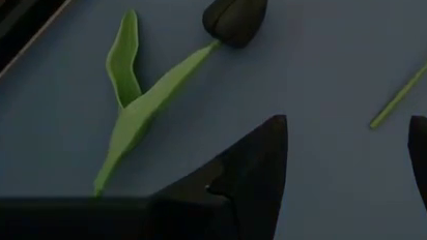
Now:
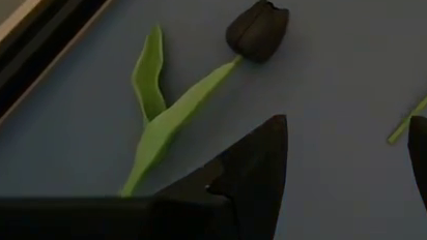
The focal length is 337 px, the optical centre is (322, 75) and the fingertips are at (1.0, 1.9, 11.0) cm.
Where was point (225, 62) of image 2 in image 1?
[201, 47]
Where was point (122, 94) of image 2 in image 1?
[97, 80]
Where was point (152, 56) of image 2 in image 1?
[127, 41]
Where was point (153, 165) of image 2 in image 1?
[128, 150]
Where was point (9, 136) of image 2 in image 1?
out of view
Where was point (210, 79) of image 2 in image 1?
[186, 64]
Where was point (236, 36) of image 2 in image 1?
[212, 21]
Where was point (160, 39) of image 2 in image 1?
[134, 24]
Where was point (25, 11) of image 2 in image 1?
out of view
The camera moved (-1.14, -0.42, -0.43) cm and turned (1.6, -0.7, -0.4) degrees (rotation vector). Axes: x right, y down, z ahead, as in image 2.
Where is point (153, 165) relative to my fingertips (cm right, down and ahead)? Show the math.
In image 1: (128, 150)
Lens distortion: small
With the camera's turn undone = (128, 150) rotated by (-1.6, 0.7, 0.4) degrees = (132, 158)
Parallax in x = 132 - 153 = -21 px
Pixels from centre = 132 - 322 = -190 px
Depth = (focal length · move right - pixels from centre · move ahead) / parallax = (337 · (-1.14) - (-190) · (-0.43)) / (-21) = (-384.18 - 81.7) / (-21) = -465.88 / (-21) = 22.2 cm
Right of the camera ≈ -11.3 cm
Down from the camera ≈ 6.0 cm
From the fingertips = (right, down, depth) - fingertips = (-11.3, 6.0, 22.2) - (1.0, 1.9, 11.0) = (-12.3, 4.1, 11.2) cm
Between the fingers? no
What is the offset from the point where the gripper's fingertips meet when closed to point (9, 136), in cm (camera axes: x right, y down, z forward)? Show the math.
In image 1: out of view, so can't triangulate
Estimated depth ≈ 20.9 cm
Right of the camera ≈ -19.7 cm
Down from the camera ≈ 3.8 cm
From the fingertips = (right, down, depth) - fingertips = (-19.7, 3.8, 20.9) - (1.0, 1.9, 11.0) = (-20.7, 1.9, 9.9) cm
Between the fingers? no
